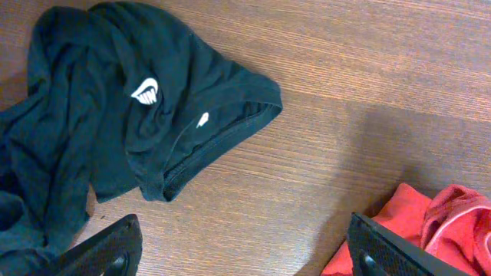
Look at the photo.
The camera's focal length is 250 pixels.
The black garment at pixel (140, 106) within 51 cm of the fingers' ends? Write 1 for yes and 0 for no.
1
